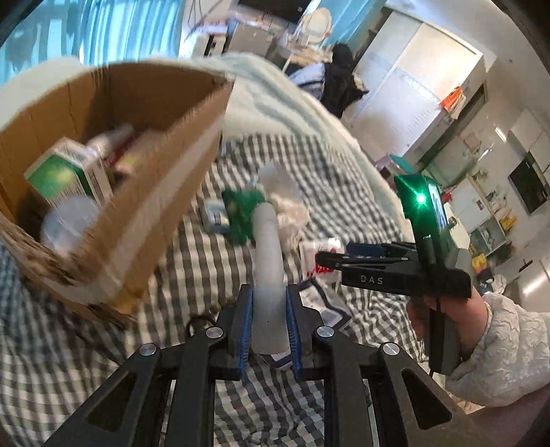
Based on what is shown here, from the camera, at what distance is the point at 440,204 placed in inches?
6.15

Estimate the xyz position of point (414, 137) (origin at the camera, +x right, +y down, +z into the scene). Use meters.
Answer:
(1.582, -0.987, 1.976)

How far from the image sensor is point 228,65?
631 mm

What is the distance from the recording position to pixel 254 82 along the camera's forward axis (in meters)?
0.601

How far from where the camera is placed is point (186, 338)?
0.196 meters

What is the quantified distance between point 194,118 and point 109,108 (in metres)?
0.256

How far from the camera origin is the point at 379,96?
221.7cm

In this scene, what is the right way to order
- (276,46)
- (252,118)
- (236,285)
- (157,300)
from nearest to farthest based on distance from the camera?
(157,300) < (236,285) < (252,118) < (276,46)

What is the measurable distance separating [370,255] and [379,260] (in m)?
0.076

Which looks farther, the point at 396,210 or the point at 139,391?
the point at 396,210

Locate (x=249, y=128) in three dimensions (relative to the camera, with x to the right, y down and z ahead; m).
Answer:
(-0.049, -0.187, 0.399)

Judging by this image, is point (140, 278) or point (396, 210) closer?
point (140, 278)

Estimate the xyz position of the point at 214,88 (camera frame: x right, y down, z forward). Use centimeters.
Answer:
(-7.6, -17.6, 23.6)

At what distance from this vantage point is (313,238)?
1.065 ft

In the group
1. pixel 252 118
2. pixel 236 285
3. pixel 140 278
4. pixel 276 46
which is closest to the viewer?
pixel 140 278

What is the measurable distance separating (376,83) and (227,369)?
3.161m

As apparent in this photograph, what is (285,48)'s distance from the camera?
181.0cm

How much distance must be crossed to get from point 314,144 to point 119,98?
391mm

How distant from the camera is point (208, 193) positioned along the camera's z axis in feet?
1.051

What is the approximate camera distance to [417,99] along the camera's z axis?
5.924 ft

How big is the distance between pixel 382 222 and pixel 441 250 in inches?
11.55

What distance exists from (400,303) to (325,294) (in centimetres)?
16.8
